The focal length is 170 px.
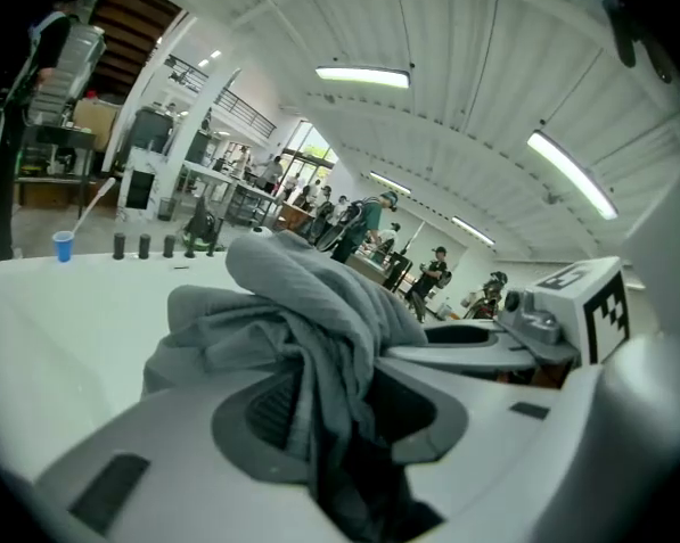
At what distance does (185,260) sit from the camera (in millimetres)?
573

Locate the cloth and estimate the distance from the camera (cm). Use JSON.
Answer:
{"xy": [306, 307], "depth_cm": 9.4}

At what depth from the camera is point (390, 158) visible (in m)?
3.489

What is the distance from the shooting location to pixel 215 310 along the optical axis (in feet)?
0.323

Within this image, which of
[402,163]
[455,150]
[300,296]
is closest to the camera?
[300,296]

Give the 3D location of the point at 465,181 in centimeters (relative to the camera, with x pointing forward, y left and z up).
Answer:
(255.8, -231.7, 167.7)

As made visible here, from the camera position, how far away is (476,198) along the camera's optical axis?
2790mm

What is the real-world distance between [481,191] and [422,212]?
2269 mm

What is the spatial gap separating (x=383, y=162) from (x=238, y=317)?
4.838 metres

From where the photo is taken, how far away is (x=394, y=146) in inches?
113.19

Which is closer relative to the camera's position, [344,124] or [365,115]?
[365,115]

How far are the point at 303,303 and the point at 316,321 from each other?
13 mm

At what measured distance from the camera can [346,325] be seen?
9.3 centimetres

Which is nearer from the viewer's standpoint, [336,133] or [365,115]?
[365,115]

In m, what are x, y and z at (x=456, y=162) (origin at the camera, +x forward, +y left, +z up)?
(2.227, -1.903, 1.804)

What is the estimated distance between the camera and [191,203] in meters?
1.996

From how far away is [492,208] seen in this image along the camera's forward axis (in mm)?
2677

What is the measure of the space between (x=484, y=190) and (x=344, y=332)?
375.4 centimetres
